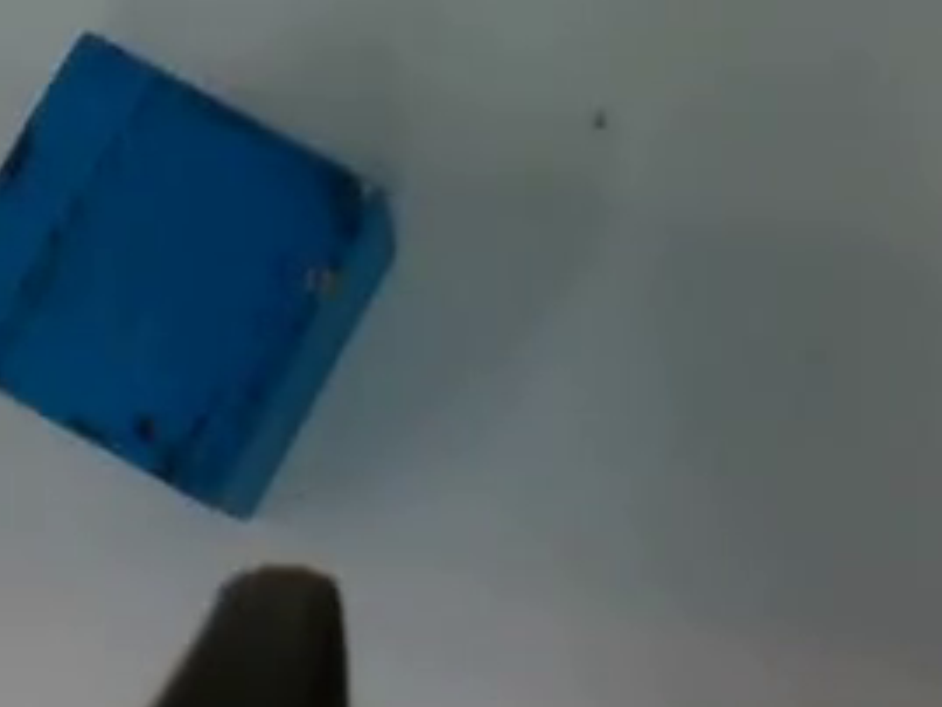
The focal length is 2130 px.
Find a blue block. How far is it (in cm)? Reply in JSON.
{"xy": [166, 267], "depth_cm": 28.8}
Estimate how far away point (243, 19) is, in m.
0.346
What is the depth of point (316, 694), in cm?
10.2
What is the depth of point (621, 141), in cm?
33.9
